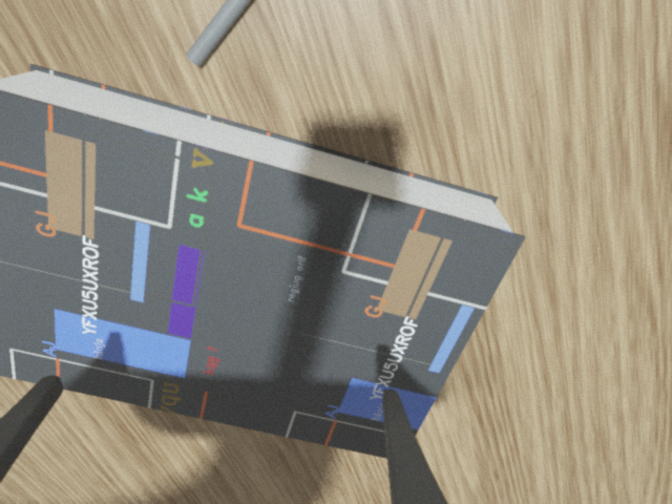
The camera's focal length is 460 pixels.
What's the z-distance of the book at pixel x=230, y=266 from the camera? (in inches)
The depth is 6.1 in.
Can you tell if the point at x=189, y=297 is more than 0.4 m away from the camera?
No
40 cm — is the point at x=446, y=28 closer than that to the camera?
Yes
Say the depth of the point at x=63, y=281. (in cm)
It's roughly 16.0 cm from the lens.
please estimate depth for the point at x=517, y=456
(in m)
The point at x=517, y=456 sits about 0.248 m away.
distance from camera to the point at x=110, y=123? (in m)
Estimated at 0.132 m.
